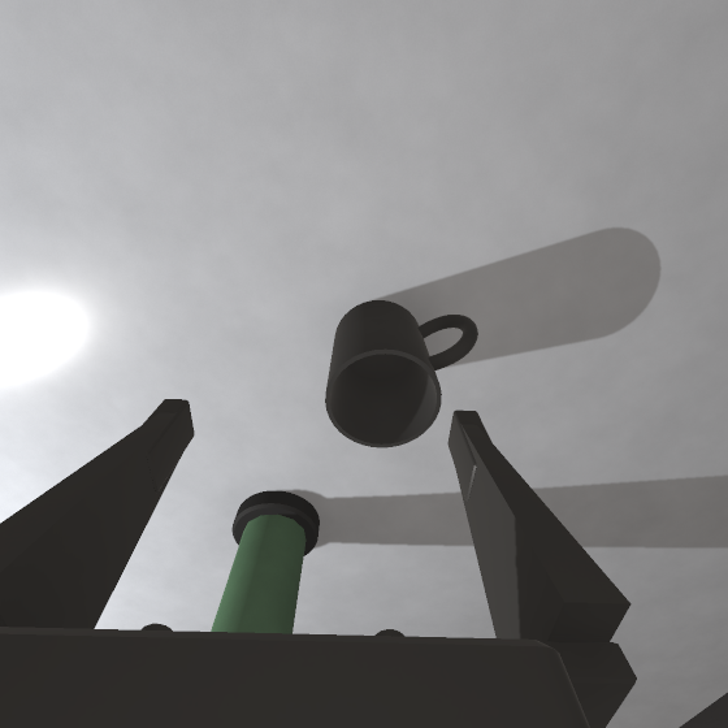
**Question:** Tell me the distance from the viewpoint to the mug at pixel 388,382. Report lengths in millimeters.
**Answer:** About 326 millimeters.

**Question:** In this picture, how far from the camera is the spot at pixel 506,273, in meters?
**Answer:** About 0.297 meters.

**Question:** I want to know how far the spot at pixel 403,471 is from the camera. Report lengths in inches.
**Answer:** Close to 15.3 inches.

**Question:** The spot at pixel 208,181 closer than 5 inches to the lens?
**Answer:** No

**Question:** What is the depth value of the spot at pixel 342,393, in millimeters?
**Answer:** It's 285 millimeters away.

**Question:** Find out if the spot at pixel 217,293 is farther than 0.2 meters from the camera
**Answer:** Yes

